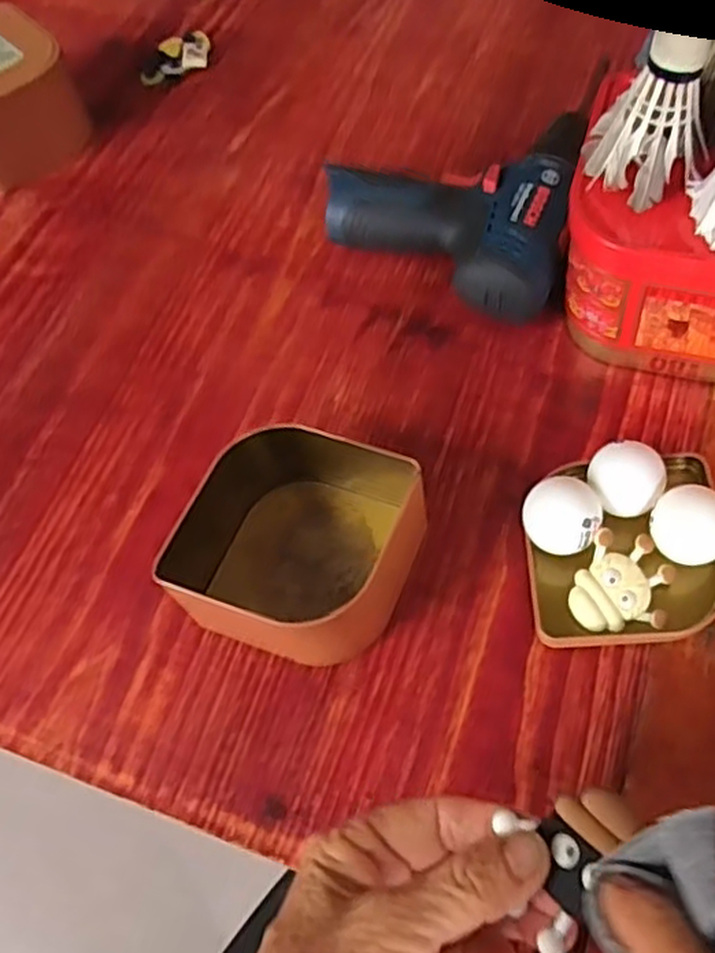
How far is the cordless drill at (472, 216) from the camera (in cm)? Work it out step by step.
Edge pixels: (325, 175), (573, 175)
Physical span ≈ 16.0 cm
Span in the image = 573 − 325 = 248 px
Focal length ≈ 780 px
Distance = focal length × physical span ÷ span in the image = 780 × 16.0 ÷ 248 = 50.3 cm
